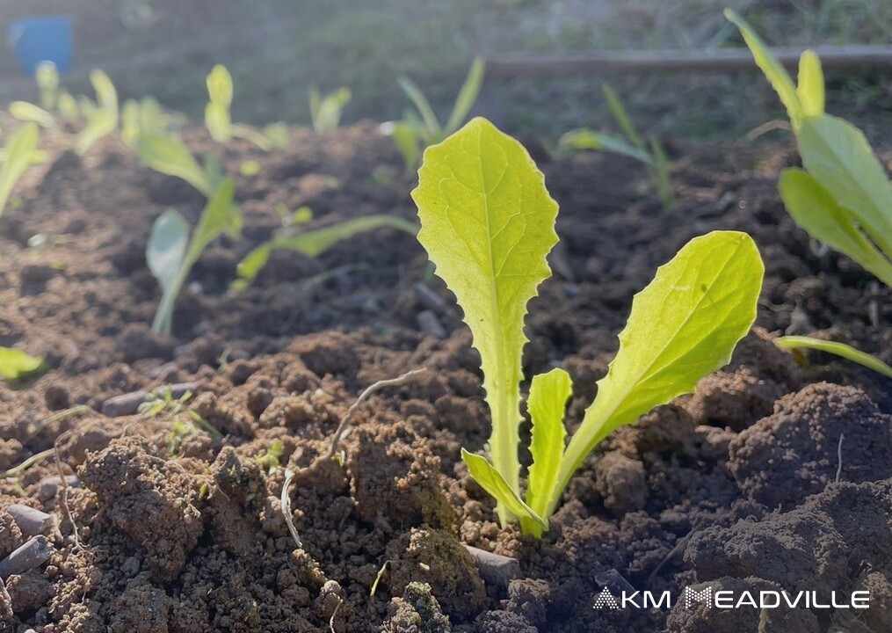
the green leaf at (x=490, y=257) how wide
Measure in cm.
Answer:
2.6 cm
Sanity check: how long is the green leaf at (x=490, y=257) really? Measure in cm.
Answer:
8.4 cm
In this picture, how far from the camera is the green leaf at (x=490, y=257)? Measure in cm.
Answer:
25.5 cm
